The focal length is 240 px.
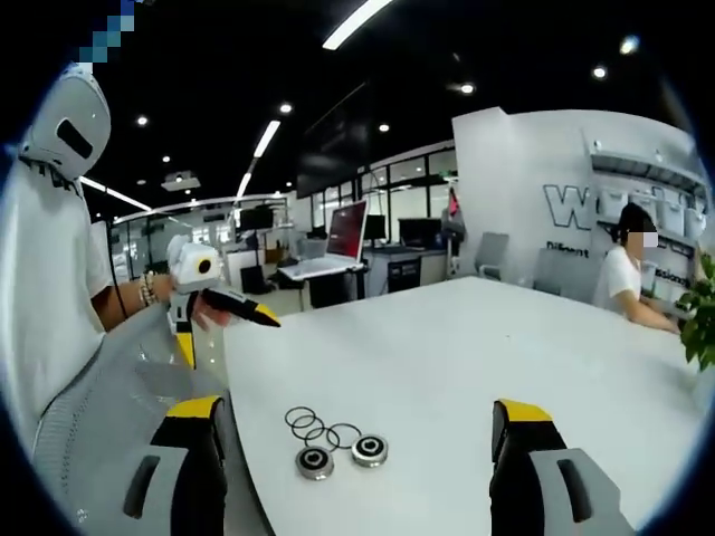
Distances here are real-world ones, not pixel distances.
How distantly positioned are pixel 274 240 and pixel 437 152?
11.353 ft

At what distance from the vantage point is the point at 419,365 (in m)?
0.41

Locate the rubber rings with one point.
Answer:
(318, 427)

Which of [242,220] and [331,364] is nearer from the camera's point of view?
[331,364]

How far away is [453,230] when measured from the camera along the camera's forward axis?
238.7cm

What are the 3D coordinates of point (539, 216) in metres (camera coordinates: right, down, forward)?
(1.743, -0.689, 1.742)

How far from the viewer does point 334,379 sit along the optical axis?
1.245 ft

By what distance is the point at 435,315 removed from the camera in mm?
656

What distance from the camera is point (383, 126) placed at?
2.78 m

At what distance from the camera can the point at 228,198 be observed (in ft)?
15.09

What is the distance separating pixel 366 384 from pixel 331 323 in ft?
0.93

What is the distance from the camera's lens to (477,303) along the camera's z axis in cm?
74.5

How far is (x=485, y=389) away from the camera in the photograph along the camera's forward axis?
1.049 feet

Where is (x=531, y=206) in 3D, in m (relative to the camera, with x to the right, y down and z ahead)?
(1.679, -0.793, 1.775)

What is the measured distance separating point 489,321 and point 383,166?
418.0cm

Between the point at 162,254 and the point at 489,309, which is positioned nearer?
the point at 489,309

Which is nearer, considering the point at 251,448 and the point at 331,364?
the point at 251,448

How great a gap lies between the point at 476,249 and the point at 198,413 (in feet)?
8.68
